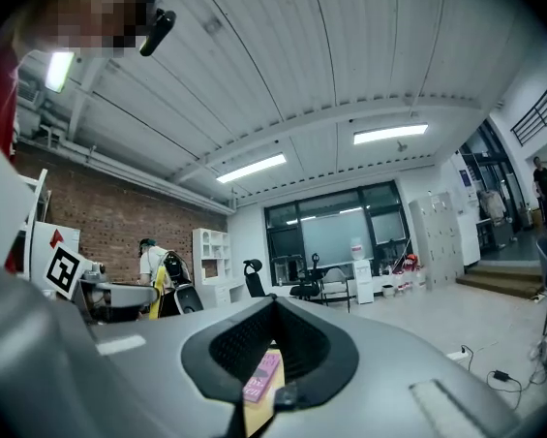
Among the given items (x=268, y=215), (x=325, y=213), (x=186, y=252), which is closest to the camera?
(x=186, y=252)

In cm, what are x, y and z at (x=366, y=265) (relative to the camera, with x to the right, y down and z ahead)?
(175.2, 85.5, 239.5)

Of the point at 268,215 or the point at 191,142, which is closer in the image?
the point at 191,142

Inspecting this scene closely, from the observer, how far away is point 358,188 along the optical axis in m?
3.328

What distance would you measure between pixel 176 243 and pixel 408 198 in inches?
196.63

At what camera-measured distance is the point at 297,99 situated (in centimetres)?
144.8

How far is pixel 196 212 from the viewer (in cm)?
317.9

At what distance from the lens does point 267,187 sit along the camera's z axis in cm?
364.8

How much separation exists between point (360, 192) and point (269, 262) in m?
2.913

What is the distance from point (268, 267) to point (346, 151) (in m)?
3.137

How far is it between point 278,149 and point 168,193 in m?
2.188

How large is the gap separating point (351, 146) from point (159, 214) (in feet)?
12.252

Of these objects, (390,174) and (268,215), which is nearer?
(390,174)

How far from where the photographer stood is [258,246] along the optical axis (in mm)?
3669

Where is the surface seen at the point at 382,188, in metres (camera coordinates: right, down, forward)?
(2.717, -0.784, 3.108)

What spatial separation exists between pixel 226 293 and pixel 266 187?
2.595m

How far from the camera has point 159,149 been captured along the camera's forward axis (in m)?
1.818

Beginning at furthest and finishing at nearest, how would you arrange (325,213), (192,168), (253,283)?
(325,213) > (192,168) > (253,283)

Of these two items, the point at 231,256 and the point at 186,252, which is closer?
the point at 186,252

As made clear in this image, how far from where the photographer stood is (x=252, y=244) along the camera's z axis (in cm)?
373.9

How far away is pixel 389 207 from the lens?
2.919 m

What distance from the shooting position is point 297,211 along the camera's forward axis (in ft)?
12.481

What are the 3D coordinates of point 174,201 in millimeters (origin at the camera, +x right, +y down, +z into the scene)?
(-2049, -387, 2704)
